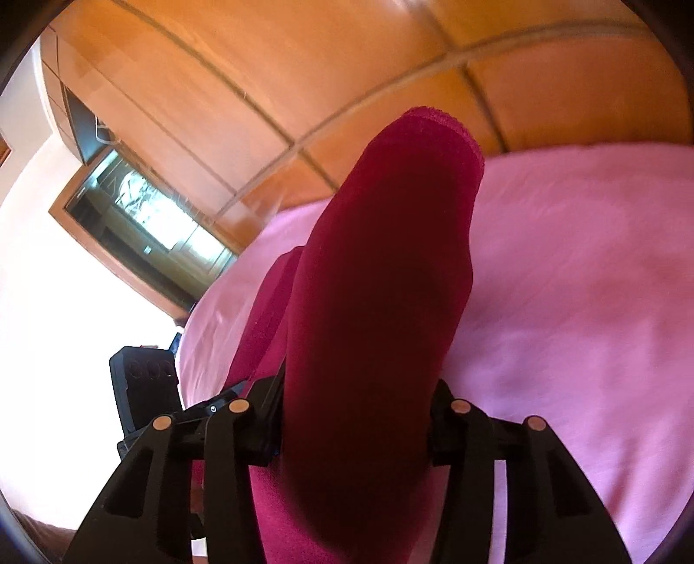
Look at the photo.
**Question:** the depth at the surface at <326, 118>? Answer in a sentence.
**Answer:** The surface at <326, 118> sits about 17.0 inches away.

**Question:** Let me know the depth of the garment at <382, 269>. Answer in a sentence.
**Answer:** It's roughly 3.6 inches from the lens.

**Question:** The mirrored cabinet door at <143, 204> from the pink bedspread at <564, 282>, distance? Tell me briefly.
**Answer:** Roughly 176.4 inches in a straight line.

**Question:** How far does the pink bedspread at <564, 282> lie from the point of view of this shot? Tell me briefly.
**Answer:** Close to 6.1 inches.

